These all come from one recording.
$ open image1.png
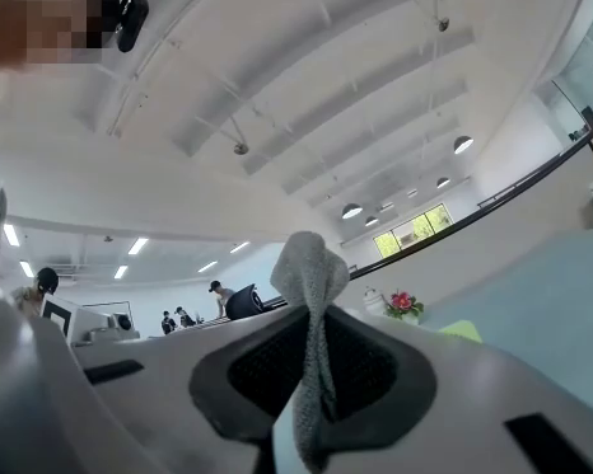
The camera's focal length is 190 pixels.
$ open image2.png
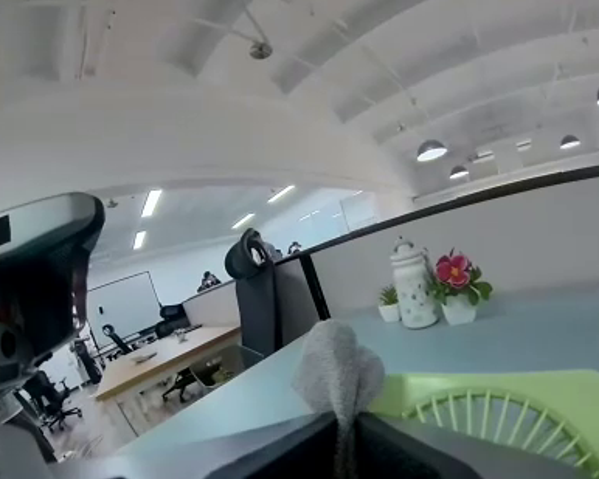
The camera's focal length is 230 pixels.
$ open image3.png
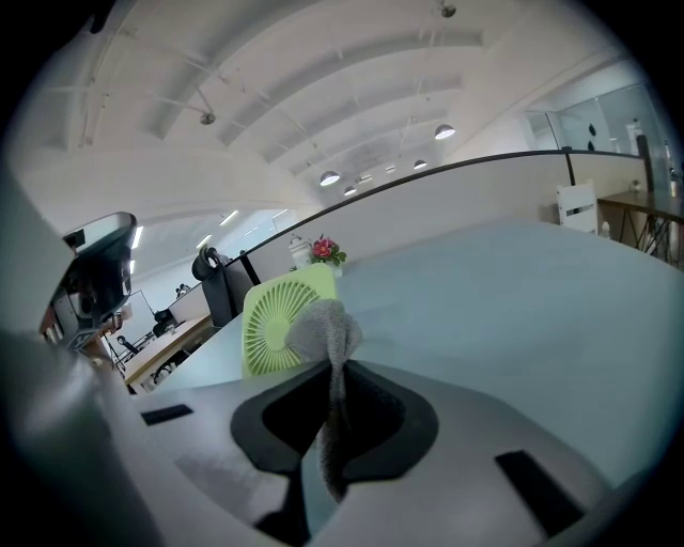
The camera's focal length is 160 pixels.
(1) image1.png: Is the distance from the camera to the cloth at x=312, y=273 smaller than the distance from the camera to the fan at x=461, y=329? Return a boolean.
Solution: True
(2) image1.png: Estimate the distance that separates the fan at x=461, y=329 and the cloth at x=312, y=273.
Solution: Around 0.32 m.
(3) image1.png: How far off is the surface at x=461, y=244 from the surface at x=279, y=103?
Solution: About 3.04 m.
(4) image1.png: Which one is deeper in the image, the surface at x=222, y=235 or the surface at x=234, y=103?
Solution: The surface at x=222, y=235 is further.
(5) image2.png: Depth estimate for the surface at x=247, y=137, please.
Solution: About 3.09 m from the camera.
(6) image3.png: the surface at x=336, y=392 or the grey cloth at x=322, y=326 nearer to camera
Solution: The nearer one is the surface at x=336, y=392.
